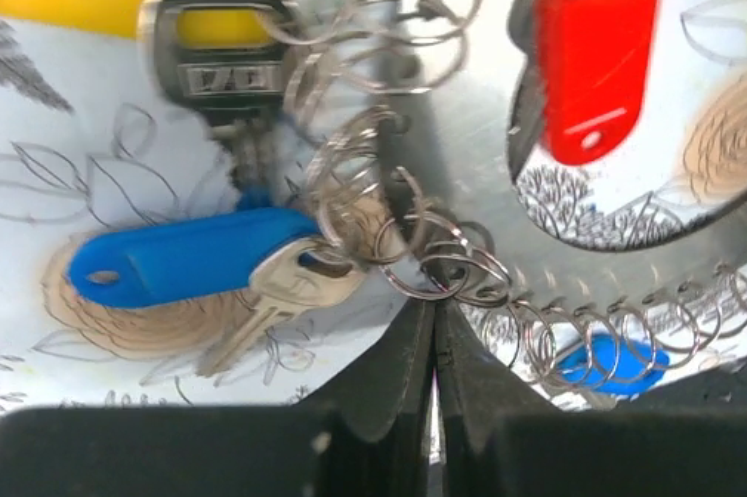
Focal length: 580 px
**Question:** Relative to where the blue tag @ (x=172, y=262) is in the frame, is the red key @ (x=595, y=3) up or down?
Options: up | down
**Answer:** up

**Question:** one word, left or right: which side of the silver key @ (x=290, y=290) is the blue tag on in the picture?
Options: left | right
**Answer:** left

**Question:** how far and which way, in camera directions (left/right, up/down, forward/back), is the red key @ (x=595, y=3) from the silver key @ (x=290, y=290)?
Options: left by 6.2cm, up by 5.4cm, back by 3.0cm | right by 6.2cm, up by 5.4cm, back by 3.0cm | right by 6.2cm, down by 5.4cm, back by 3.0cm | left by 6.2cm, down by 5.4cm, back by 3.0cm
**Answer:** right by 6.2cm, up by 5.4cm, back by 3.0cm

